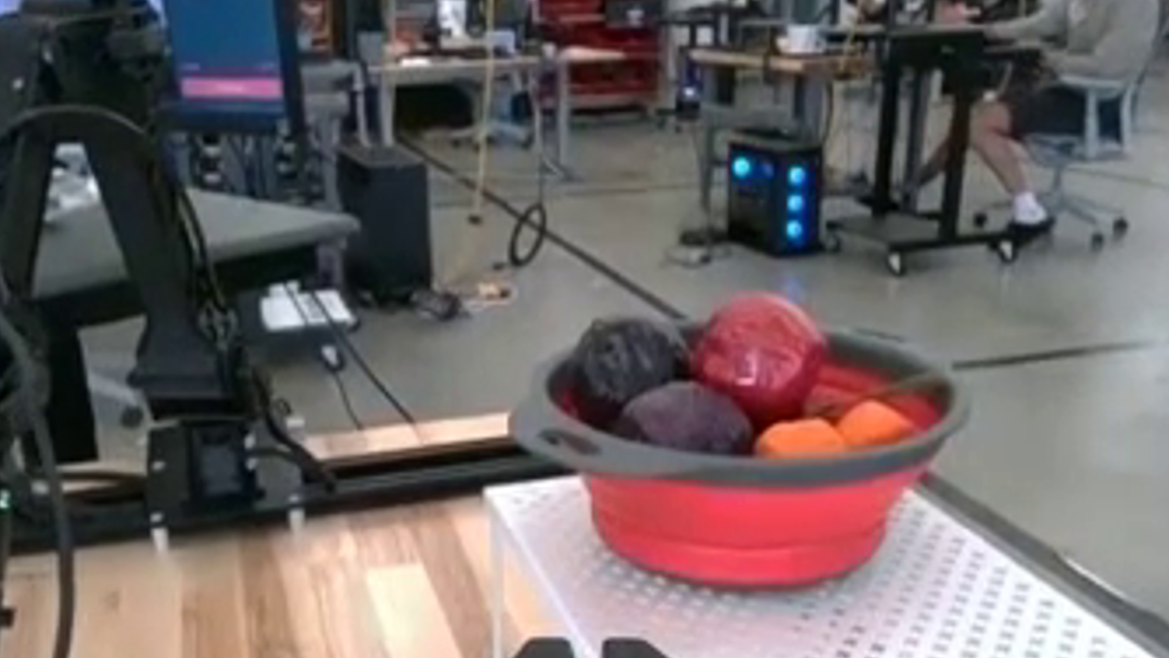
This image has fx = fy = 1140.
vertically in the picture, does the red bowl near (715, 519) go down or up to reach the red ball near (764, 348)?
up
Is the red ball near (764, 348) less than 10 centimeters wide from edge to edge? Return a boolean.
true
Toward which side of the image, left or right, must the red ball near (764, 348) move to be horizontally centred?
left
